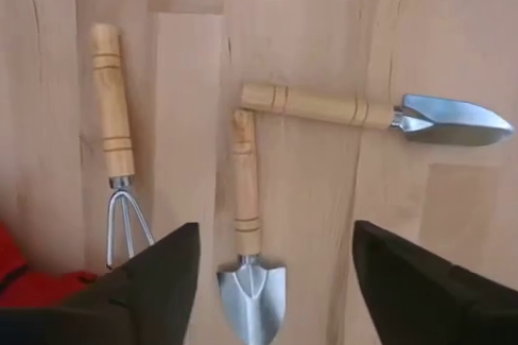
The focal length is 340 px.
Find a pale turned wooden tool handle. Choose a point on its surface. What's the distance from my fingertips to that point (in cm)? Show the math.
Where the fingertips would meet: pixel (278, 235), depth ≈ 10.9 cm
Pale turned wooden tool handle: pixel (246, 218), depth ≈ 22.4 cm
Ahead = object depth - fingertip depth = 22.4 - 10.9 = 11.5 cm
Right of the fingertips ≈ -1.0 cm
Down from the fingertips ≈ 0.8 cm
Total distance = √(ahead² + right² + down²) = √(11.5² + (-1.0)² + 0.8²) = 11.6 cm
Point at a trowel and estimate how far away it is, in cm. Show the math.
Position in the image: (443, 121)
Opposite edges: (242, 93), (512, 131)
Size in the image = √((512 - 242)² + (131 - 93)²) = 273 px
Real size ≈ 17.2 cm
Distance from the camera = focal length · real size / size in the image = 340 · 17.2 / 273 = 21.4 cm
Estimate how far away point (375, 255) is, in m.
0.090
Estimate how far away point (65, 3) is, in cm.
21.2
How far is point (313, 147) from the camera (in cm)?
22.2
